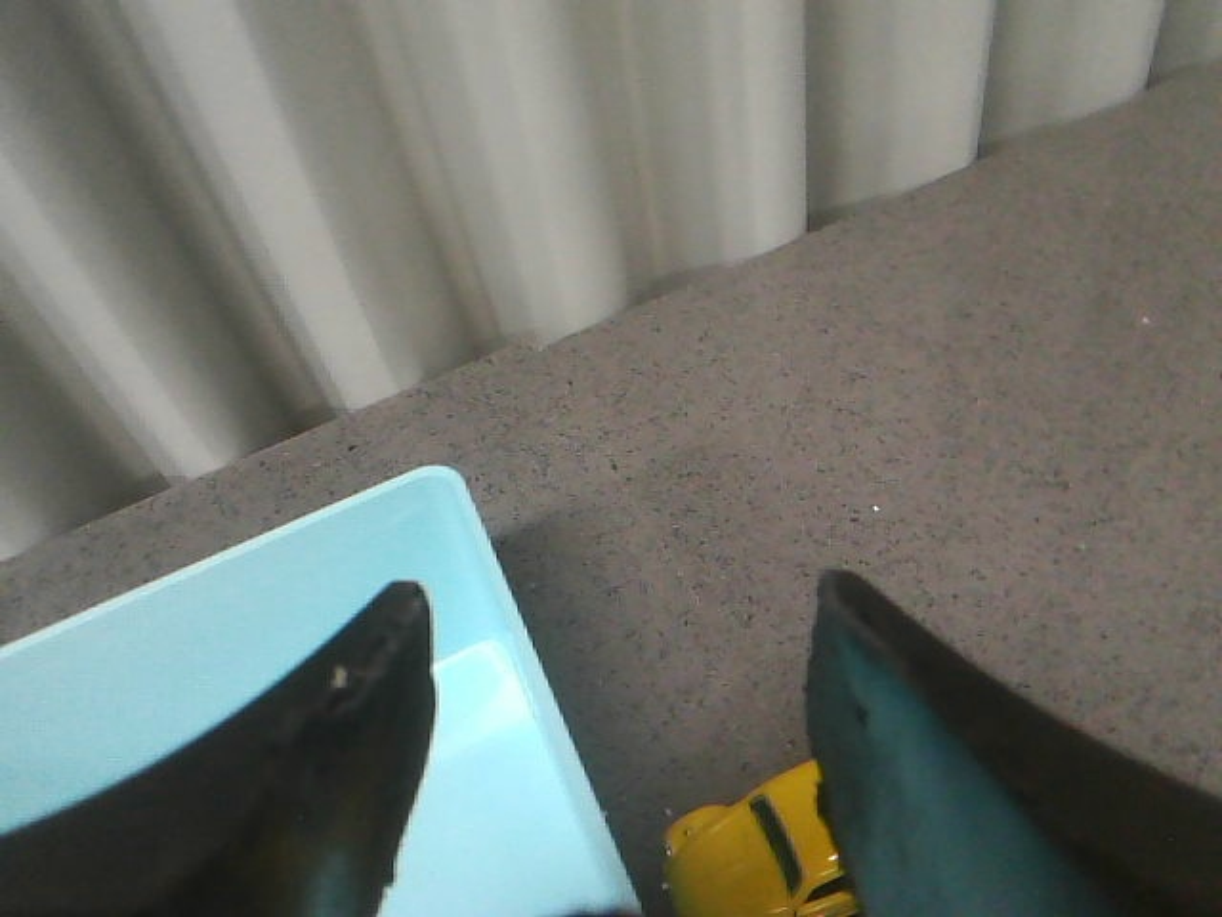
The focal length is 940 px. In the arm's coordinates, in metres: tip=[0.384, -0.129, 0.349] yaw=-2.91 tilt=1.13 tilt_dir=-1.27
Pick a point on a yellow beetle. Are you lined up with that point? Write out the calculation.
Yellow beetle: at (753, 858)
Where the gripper would land if lowered vertically: below the image
Error right in the image: about 0.022 m
Error up in the image: about 0.043 m
Image right, in the arm's axes = (cos(yaw), sin(yaw)) = (cos(-2.91), sin(-2.91)) = (-0.973, -0.230)
Image up, in the arm's axes = (-sin(yaw), cos(yaw)) = (0.230, -0.973)
Move = error right * image right + error up * image up = 0.022 * (-0.973, -0.230) + 0.043 * (0.230, -0.973) = (-0.012, -0.047) m
Goal = tip + move = (0.384, -0.129) + (-0.012, -0.047) = (0.372, -0.176) m
Distance to move = sqrt((-0.012)^2 + (-0.047)^2) = 0.049 m
Lined up (within 0.02 m)? 0.049 >= 0.02, so no
